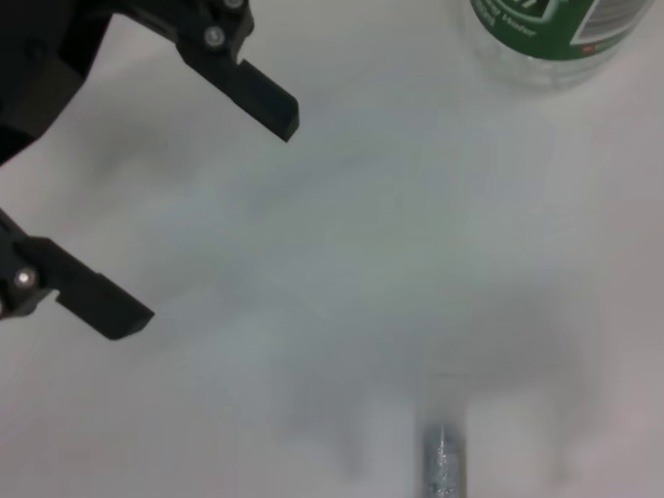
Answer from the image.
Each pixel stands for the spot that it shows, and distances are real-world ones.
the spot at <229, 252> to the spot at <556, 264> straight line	12 cm.
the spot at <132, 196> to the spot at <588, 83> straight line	17 cm.
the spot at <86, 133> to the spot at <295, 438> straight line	14 cm.
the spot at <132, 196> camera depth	24 cm.
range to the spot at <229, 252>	24 cm.
